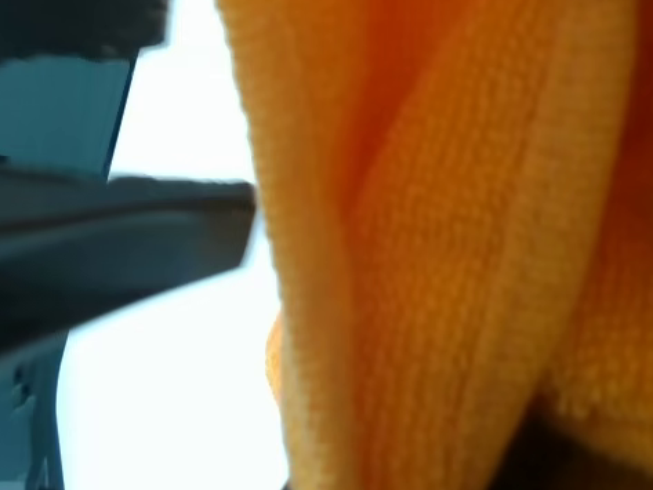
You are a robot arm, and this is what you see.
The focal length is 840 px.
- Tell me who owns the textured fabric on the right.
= Can't tell from the photo
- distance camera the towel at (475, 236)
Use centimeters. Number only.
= 8.2
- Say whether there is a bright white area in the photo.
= Yes, there is
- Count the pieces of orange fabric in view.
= One
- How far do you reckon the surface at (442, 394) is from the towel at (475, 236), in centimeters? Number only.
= 1.6
